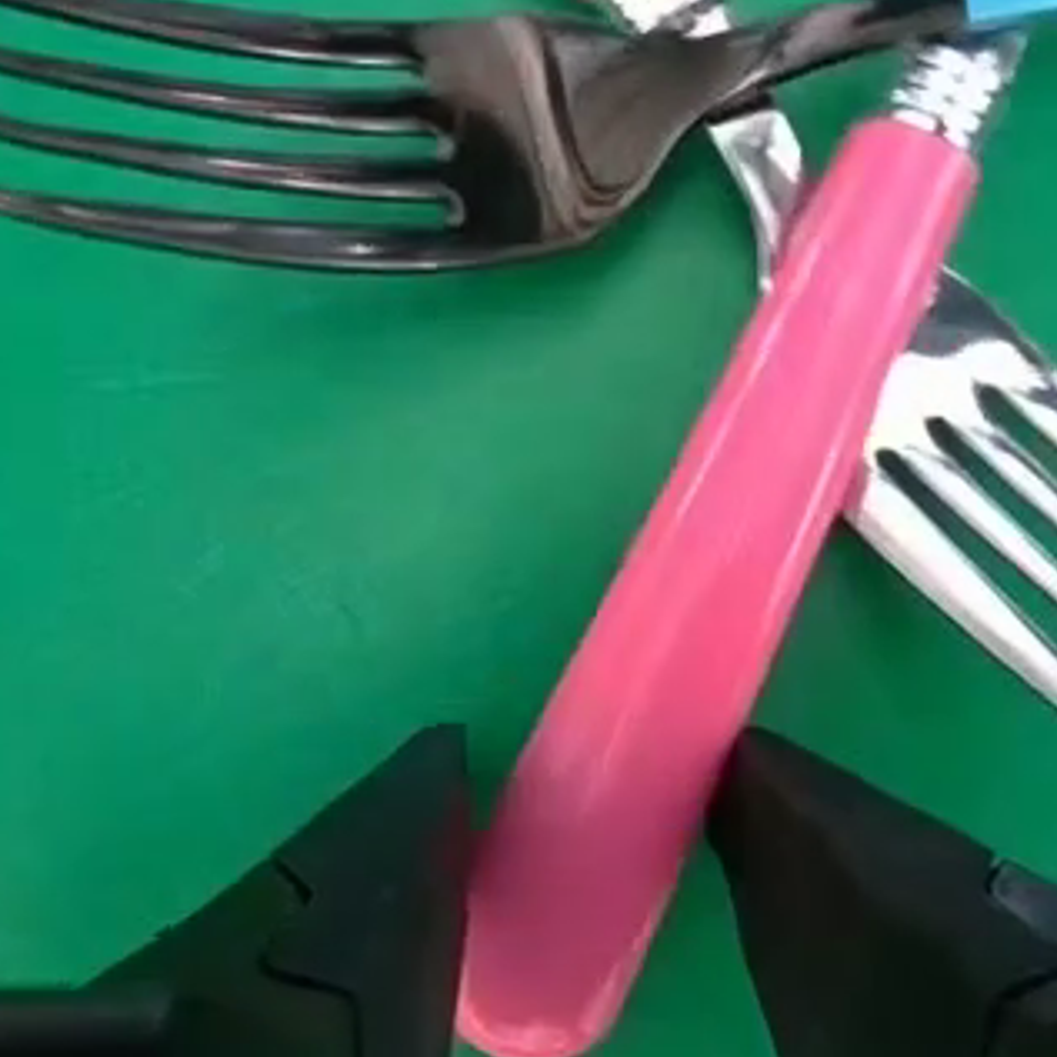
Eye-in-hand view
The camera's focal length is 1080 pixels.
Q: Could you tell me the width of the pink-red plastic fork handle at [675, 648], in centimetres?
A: 1.4 cm
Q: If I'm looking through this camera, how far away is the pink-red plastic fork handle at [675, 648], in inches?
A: 3.5 in
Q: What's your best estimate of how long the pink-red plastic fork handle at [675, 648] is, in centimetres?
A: 8.5 cm
